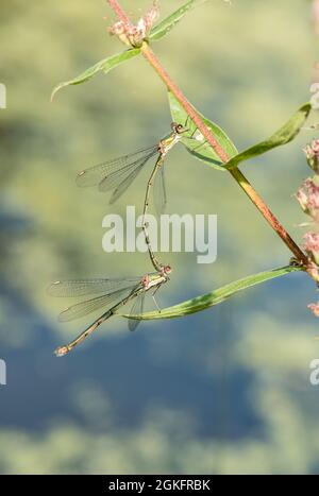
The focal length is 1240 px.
> What's the distance from my viewpoint to pixel (126,283)?
Options: 9.3 cm | 38.2 cm | 77.5 cm | 18.8 cm
38.2 cm
> How far apart, point to point, are the mating damselfly pair seen at (130,286) and pixel (136,30)?
Options: 7.2 cm | 4.3 cm | 20.5 cm | 12.2 cm
12.2 cm
> how far is pixel (151,286) from pixel (119,290) in real life
Options: 4.3 cm | 2.3 cm | 8.1 cm | 1.2 cm
1.2 cm
> Which is further into the scene, the mating damselfly pair seen at (130,286) or pixel (136,30)?
Options: the mating damselfly pair seen at (130,286) | pixel (136,30)
the mating damselfly pair seen at (130,286)
> What distance separates pixel (151,286) from the camera?
Options: 37.7 cm | 118.0 cm | 66.7 cm | 208.8 cm
37.7 cm
> what depth is pixel (119,290) at
Options: 24.1 cm | 38.4 cm
38.4 cm
